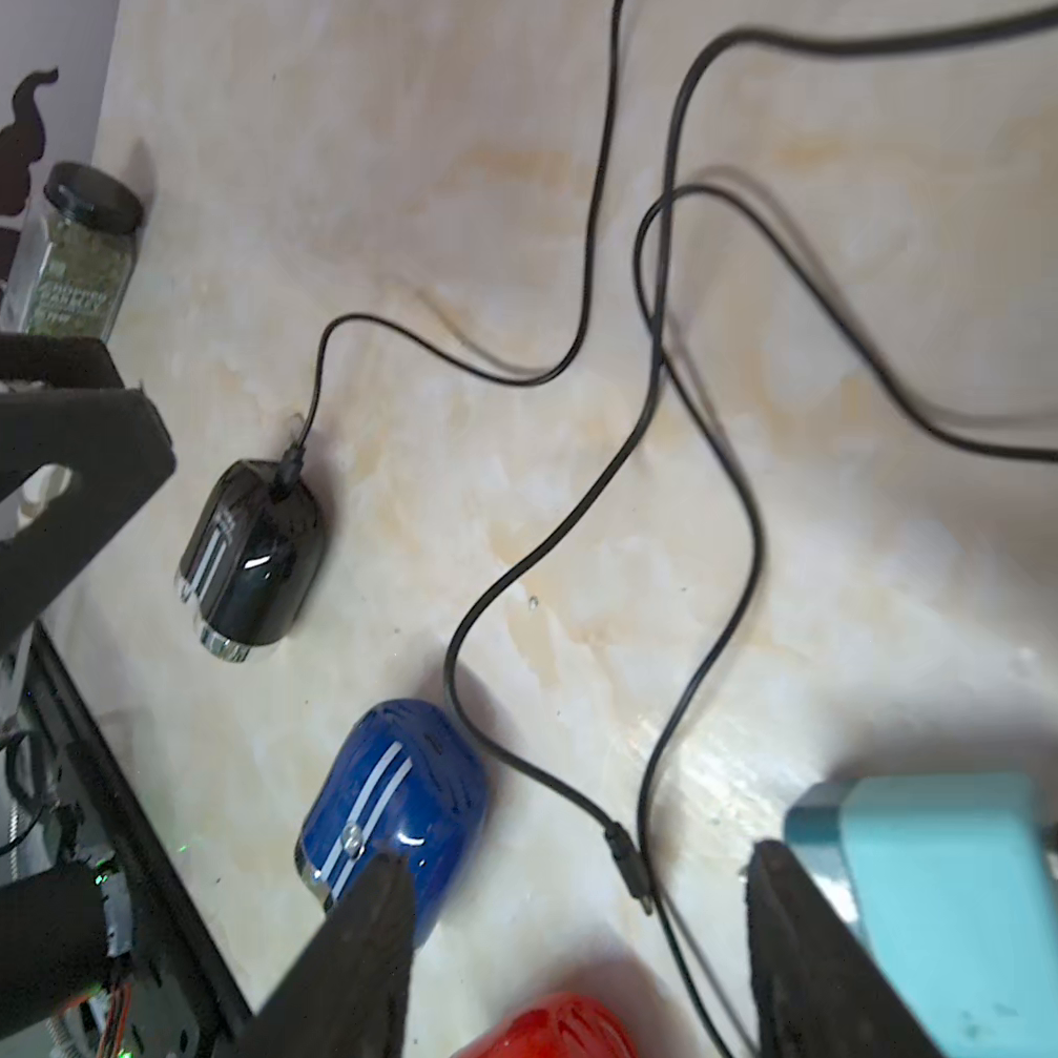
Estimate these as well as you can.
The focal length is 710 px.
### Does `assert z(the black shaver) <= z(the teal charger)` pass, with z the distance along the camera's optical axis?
no

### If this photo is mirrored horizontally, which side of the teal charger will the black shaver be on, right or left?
right

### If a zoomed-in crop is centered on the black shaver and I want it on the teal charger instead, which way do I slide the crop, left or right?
right

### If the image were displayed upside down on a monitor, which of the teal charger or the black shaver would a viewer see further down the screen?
the black shaver

